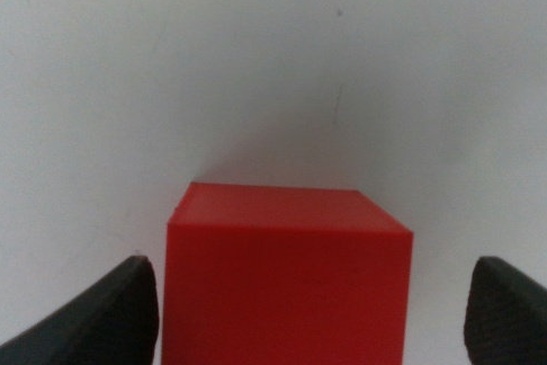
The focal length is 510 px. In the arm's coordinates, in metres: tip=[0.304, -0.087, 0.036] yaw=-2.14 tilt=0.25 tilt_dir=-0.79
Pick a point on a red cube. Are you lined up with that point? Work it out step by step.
Red cube: pixel (287, 275)
Spot straight below the gripper: (313, 297)
Error right in the image ~ -0.008 m
Error up in the image ~ 0.012 m
Image right, in the arm's axes = (cos(yaw), sin(yaw)) = (cos(-2.14), sin(-2.14)) = (-0.539, -0.842)
Image up, in the arm's axes = (-sin(yaw), cos(yaw)) = (0.842, -0.539)
Move = error right * image right + error up * image up = -0.008 * (-0.539, -0.842) + 0.012 * (0.842, -0.539) = (0.014, 0.000) m
New position = tip + move = (0.304, -0.087) + (0.014, 0.000) = (0.318, -0.087) m
Length of the move = sqrt(0.014**2 + 0.000**2) = 0.014 m
Lined up (within 0.02 m)? 0.014 < 0.02, so yes
